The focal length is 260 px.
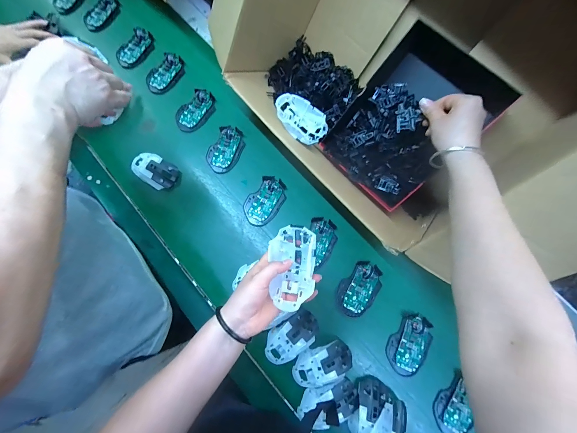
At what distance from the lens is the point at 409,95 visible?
0.471 meters

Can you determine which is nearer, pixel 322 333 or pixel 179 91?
pixel 322 333

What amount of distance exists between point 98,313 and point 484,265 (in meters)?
0.472

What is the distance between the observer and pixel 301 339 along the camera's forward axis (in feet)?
1.605

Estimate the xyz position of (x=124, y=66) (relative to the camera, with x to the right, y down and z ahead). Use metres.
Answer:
(-0.426, -0.391, 0.663)

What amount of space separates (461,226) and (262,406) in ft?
1.545

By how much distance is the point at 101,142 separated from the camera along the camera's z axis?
62.3cm

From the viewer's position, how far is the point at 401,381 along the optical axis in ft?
1.605

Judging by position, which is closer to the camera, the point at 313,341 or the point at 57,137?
the point at 57,137

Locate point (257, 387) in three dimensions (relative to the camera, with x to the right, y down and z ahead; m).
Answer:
(-0.060, 0.334, 0.498)

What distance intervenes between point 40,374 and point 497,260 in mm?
507

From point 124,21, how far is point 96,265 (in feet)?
2.433

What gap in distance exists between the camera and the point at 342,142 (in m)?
0.483

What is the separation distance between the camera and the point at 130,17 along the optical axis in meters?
0.717

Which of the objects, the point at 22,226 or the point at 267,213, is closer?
the point at 22,226

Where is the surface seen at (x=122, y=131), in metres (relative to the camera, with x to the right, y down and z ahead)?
(-0.414, -0.212, 0.636)

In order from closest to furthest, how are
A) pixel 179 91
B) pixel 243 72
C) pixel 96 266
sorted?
pixel 96 266
pixel 243 72
pixel 179 91

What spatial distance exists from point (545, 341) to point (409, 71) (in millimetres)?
443

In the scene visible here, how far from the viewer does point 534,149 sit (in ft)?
1.309

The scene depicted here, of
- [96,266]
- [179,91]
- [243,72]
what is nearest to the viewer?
[96,266]

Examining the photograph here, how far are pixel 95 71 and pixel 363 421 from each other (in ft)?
2.171

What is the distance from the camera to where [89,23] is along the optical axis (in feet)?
2.257

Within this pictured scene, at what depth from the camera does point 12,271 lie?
7.57 inches
